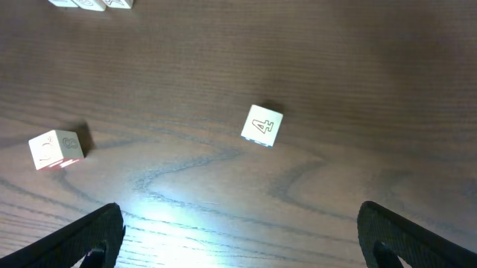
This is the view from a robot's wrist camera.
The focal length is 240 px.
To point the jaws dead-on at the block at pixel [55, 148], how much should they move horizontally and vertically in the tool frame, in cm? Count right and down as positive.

[-17.4, 3.8]

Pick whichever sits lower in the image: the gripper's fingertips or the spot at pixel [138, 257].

the spot at pixel [138, 257]

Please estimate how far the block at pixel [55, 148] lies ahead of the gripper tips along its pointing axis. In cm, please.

13.0

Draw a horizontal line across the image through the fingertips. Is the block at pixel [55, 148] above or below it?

above

